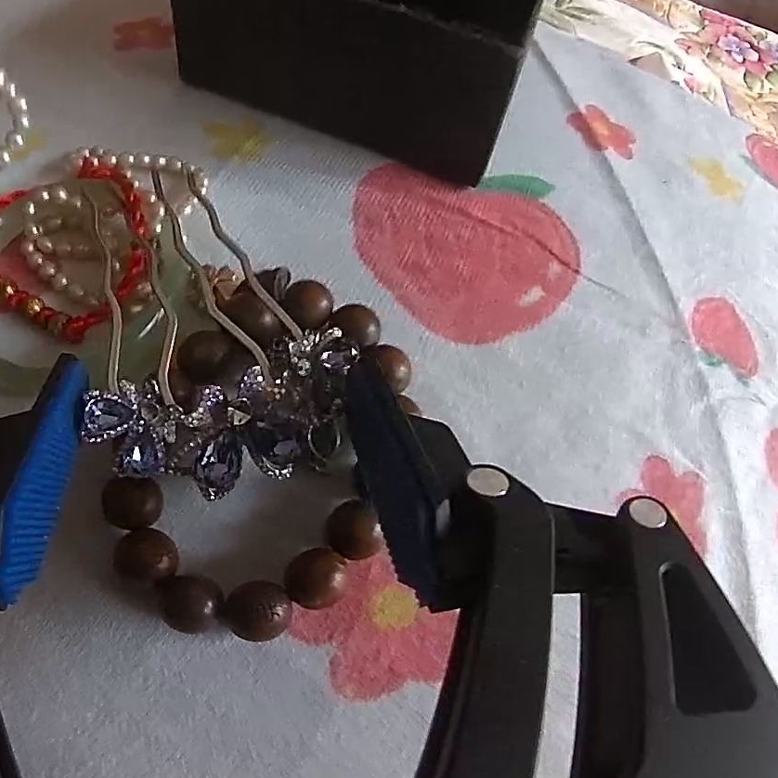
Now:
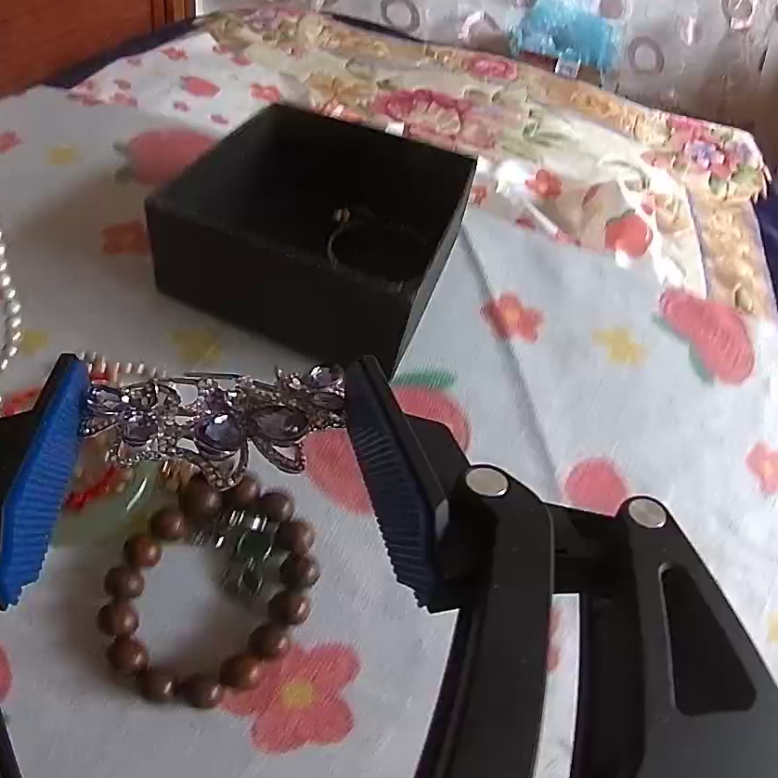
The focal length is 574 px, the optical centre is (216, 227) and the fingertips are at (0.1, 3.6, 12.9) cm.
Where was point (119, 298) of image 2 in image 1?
[135, 92]
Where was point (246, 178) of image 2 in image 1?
out of view
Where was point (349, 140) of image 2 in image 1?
out of view
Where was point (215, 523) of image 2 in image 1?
[274, 351]
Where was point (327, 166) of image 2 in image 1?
out of view
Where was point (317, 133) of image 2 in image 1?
out of view
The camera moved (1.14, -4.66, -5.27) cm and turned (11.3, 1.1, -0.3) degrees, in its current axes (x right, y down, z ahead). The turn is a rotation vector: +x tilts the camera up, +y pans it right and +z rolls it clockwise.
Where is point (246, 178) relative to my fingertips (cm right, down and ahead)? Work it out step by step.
Same point in image 1: out of view, so can't triangulate
Depth ≈ 32.8 cm
Right of the camera = (x − centre x) × depth / focal length = (246 − 216) × 32.8 / 574 = 1.7 cm
Down from the camera = (y − centre y) × depth / focal length = (178 − 227) × 32.8 / 574 = -2.8 cm
Offset = (right, down, depth) − fingertips = (1.7, -2.8, 32.8) − (0.1, 3.6, 12.9) = (1.6, -6.4, 19.9) cm
If I closed now, would that point be between the fingertips? no
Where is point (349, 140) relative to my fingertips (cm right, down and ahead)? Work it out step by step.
Same point in image 1: out of view, so can't triangulate
Depth ≈ 32.2 cm
Right of the camera ≈ 7.7 cm
Down from the camera ≈ -5.0 cm
Offset = (right, down, depth) − fingertips = (7.7, -5.0, 32.2) − (0.1, 3.6, 12.9) = (7.6, -8.6, 19.3) cm
If I closed now, would that point be between the fingertips? no
